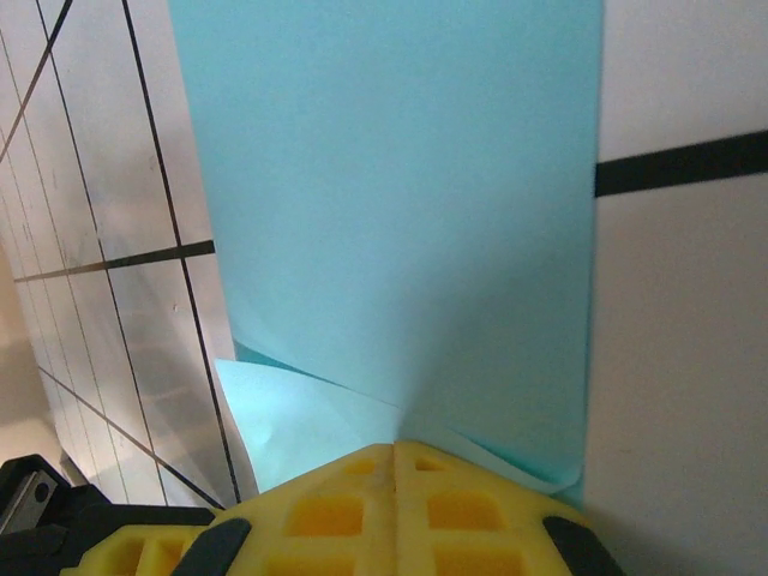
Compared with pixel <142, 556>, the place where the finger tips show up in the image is higher.
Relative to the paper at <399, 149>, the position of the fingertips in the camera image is lower.
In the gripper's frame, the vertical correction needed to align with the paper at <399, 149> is 59 mm up.
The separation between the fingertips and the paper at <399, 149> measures 60 mm.
